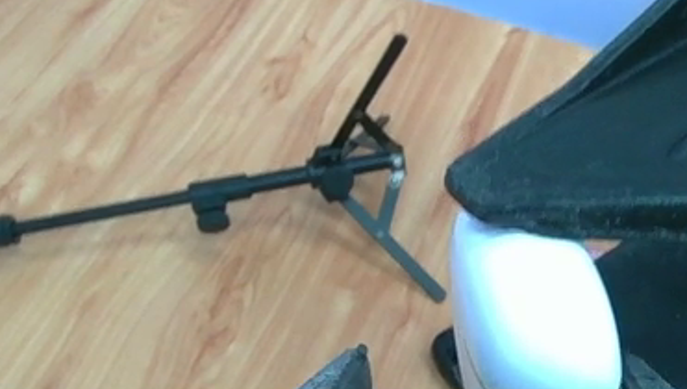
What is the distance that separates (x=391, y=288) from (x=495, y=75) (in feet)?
0.84

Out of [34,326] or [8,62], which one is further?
[8,62]

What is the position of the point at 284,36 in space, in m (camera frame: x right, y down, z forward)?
(-0.049, -0.141, 0.760)

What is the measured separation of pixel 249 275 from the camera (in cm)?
58.9

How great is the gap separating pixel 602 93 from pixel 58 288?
51.4cm

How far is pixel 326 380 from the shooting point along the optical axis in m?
0.13

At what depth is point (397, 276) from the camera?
1.928 ft

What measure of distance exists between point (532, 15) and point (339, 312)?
1.385 ft

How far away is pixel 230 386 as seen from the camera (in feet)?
1.75

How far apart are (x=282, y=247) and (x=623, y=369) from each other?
1.600ft

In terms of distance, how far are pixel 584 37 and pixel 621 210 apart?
0.75 metres

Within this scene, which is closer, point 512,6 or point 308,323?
point 308,323

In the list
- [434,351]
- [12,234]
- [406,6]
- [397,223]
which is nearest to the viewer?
[434,351]

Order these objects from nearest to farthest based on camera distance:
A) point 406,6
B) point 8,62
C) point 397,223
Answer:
point 397,223 → point 8,62 → point 406,6

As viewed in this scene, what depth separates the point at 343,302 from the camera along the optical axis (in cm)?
57.4

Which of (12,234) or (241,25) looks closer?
(12,234)

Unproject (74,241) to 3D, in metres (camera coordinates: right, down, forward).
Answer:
(-0.186, 0.035, 0.610)

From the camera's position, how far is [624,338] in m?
0.16

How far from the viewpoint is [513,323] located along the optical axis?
11.3 cm

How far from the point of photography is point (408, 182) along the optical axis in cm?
64.7

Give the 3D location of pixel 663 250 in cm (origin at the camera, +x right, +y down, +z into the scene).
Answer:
(7.3, 1.3, 17.5)

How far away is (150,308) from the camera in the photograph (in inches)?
22.55

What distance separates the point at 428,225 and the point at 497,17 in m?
0.32
